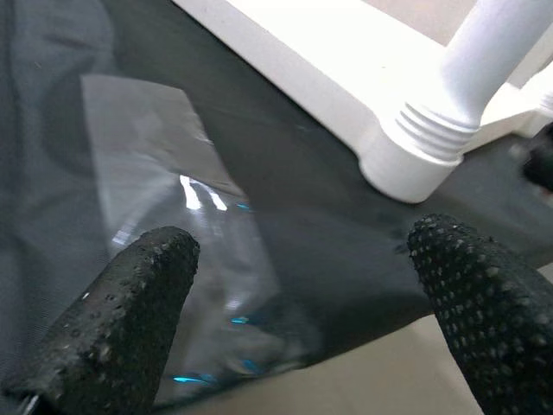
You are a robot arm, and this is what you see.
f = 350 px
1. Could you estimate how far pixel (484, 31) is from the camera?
7 in
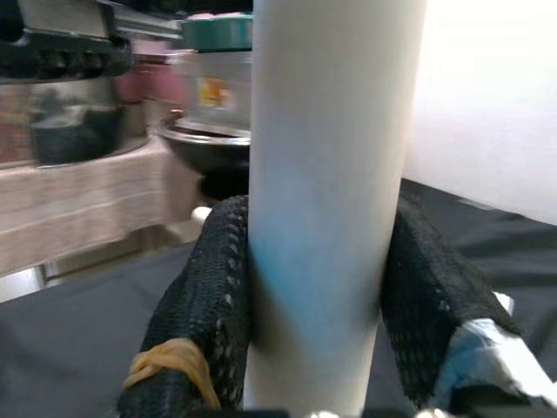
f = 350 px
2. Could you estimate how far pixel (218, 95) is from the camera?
25 in
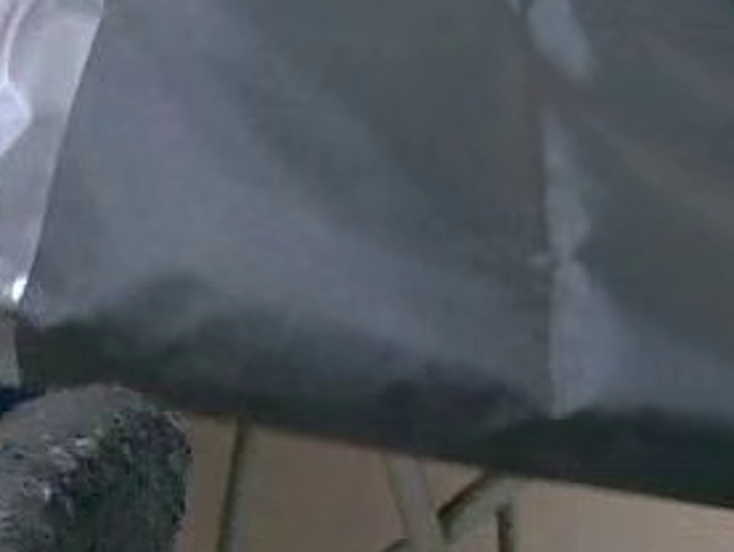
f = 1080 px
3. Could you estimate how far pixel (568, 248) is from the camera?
11 in
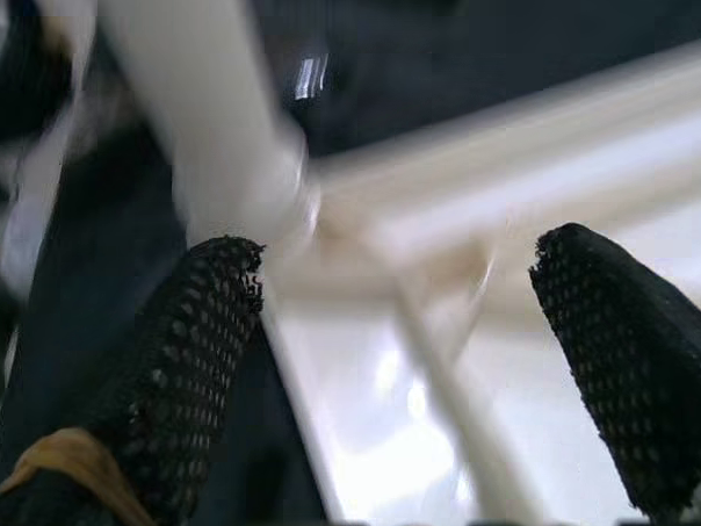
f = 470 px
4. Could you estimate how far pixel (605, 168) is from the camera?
9 in
